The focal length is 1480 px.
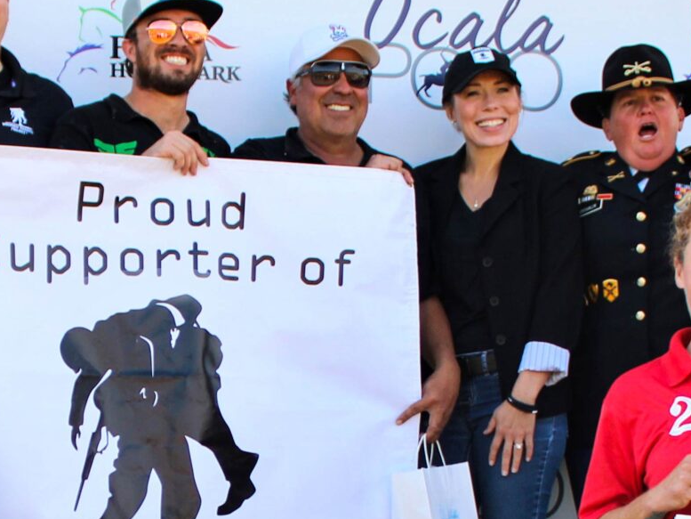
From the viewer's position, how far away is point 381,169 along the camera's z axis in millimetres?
4517

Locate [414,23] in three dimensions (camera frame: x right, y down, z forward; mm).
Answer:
(246, -855, 5427)

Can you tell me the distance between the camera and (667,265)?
4419 mm

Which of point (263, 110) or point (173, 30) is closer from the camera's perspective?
point (173, 30)

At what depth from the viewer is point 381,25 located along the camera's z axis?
213 inches

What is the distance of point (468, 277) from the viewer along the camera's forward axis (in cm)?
449

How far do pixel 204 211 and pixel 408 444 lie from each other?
93cm

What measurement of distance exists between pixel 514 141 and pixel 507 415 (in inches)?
58.1

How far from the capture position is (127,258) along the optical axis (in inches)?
166

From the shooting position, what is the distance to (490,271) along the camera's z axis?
14.6ft

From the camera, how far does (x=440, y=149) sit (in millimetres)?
5474

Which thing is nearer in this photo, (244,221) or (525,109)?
(244,221)

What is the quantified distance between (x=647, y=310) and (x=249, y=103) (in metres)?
1.66

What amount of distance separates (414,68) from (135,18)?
124cm

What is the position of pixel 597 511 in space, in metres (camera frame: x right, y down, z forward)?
(0.53, 0.54, 3.21)

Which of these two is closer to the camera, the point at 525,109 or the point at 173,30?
the point at 173,30

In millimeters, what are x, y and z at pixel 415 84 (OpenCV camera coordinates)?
(250, -636, 5423)

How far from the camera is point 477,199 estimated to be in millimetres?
4536

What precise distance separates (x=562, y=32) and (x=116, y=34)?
1.66 meters

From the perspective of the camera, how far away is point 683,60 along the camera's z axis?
18.6 feet

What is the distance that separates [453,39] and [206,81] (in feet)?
3.07
